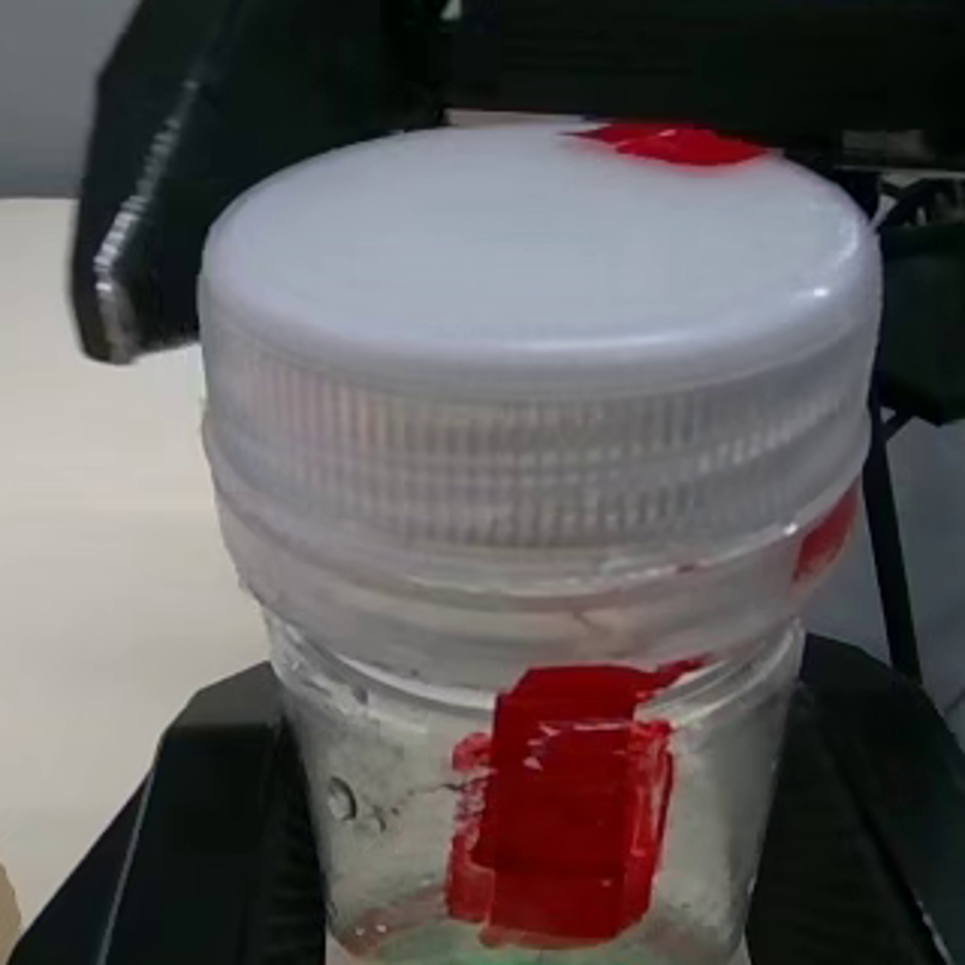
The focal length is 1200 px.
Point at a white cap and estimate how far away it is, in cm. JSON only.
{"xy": [514, 354], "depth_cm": 5.2}
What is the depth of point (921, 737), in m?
0.069
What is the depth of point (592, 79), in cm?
11.3
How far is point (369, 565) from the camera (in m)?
0.058
